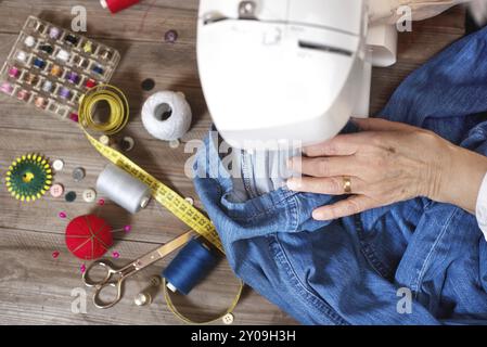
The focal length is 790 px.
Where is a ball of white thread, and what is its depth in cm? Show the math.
Position in the image: (167, 115)
Endpoints: (152, 95), (181, 137)
Span in pixels = √((181 - 152)² + (137 - 95)²) = 51 px
True span ≈ 5.9 cm
Distance from the camera = focal length · true span / span in pixels = 790 · 5.9 / 51 = 91.4 cm
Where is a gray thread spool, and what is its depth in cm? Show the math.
Position in the image: (123, 189)
Endpoints: (100, 174), (146, 204)
Span in pixels = √((146 - 100)² + (204 - 174)²) = 55 px
True span ≈ 6.5 cm
Distance from the camera = focal length · true span / span in pixels = 790 · 6.5 / 55 = 93.4 cm
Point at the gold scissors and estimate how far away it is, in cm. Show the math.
Position in the image: (127, 270)
Endpoints: (94, 291), (192, 232)
Span in pixels = √((192 - 94)² + (291 - 232)²) = 114 px
True span ≈ 13.6 cm
Distance from the camera = focal length · true span / span in pixels = 790 · 13.6 / 114 = 94.2 cm
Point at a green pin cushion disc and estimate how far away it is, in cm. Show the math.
Position in the image: (29, 177)
Endpoints: (15, 197), (43, 157)
Span in pixels = √((43 - 15)² + (197 - 157)²) = 49 px
True span ≈ 6.0 cm
Distance from the camera = focal length · true span / span in pixels = 790 · 6.0 / 49 = 96.7 cm
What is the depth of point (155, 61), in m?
0.98
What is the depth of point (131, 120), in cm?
96.9
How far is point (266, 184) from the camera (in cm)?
86.9
